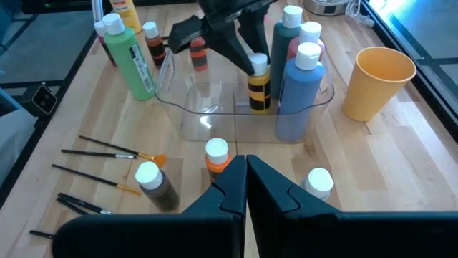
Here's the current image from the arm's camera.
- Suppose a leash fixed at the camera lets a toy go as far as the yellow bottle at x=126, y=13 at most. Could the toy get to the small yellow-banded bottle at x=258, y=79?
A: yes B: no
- A
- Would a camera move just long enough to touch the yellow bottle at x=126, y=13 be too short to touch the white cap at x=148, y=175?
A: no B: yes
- A
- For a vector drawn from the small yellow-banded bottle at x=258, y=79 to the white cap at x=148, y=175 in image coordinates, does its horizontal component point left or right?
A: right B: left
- B
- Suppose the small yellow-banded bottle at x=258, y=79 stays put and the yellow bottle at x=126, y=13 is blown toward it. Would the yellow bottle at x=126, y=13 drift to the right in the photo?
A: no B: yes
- B
